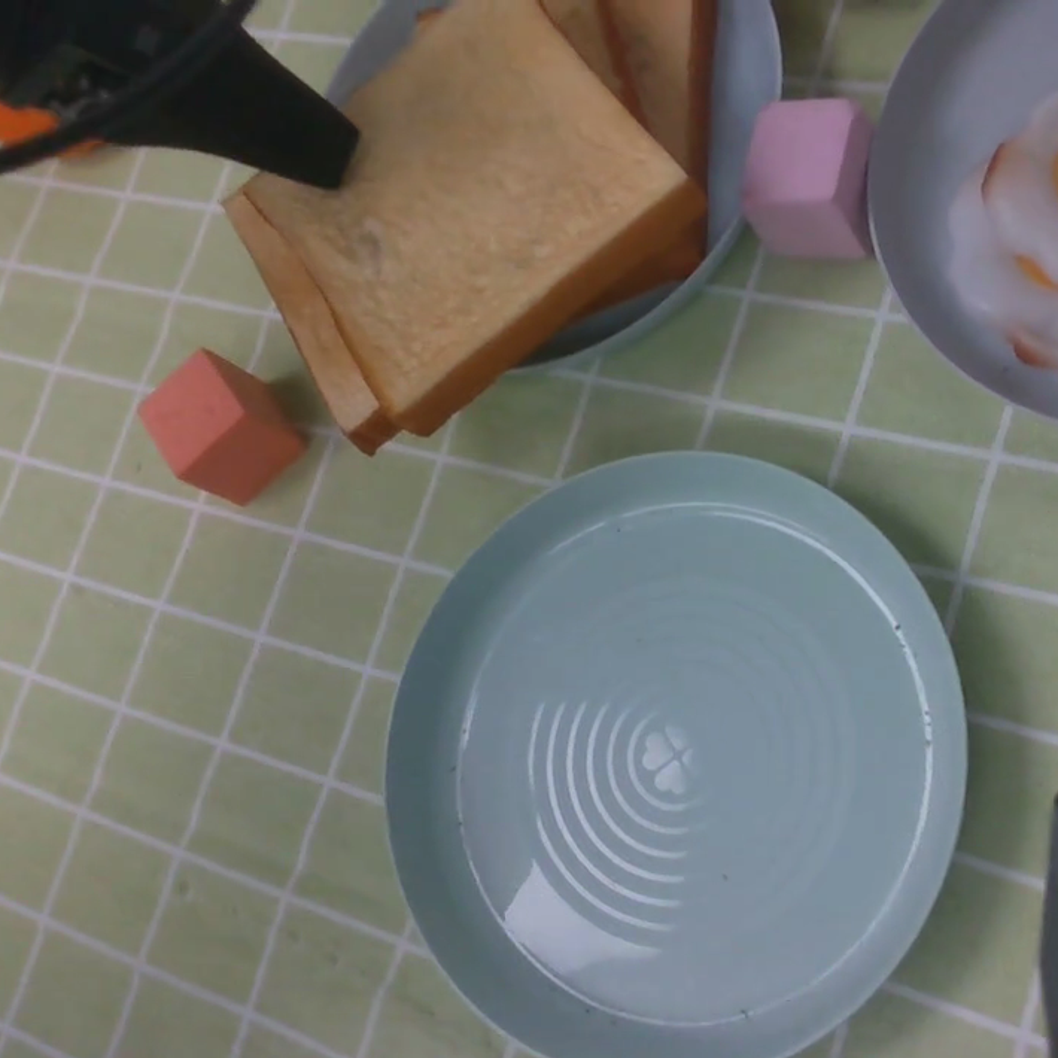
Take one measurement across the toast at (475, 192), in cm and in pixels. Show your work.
Real size ≈ 11.6 cm
Edges: (329, 307), (606, 90)
Size in pixels = sqrt((606 - 329)^2 + (307 - 90)^2) = 352 px
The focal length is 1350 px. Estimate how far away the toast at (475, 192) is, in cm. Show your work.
Distance from the camera = focal length * real size / size in pixels = 1350 * 11.6 / 352 = 44.5 cm
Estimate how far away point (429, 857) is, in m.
0.434
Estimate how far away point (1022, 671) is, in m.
0.391
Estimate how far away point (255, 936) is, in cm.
46.0
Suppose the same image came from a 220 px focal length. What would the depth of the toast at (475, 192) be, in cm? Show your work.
Distance from the camera = focal length * real size / size in pixels = 220 * 11.6 / 352 = 7.2 cm
